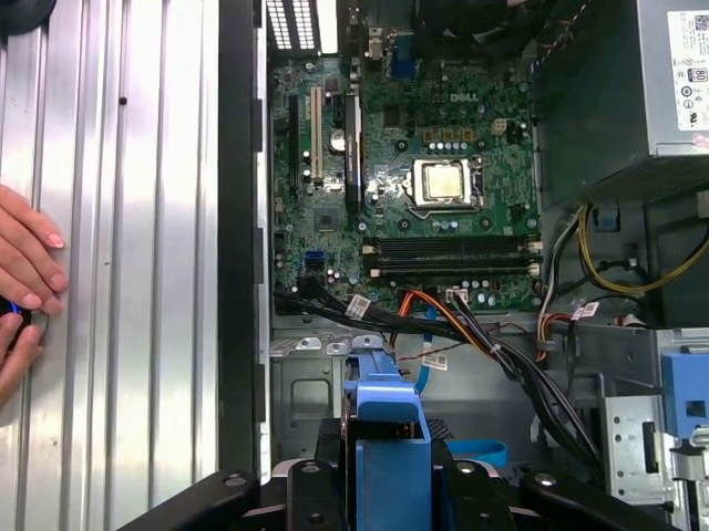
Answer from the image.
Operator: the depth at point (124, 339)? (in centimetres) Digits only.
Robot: 41.6
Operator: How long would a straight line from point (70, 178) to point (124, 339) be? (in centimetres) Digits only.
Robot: 16.8
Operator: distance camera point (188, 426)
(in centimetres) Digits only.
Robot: 40.9
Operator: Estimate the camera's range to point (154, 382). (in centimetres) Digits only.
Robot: 41.3
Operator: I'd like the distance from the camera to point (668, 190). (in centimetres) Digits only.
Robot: 36.0
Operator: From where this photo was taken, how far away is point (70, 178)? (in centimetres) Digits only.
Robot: 42.9
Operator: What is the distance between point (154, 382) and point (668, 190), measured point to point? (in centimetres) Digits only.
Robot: 48.4
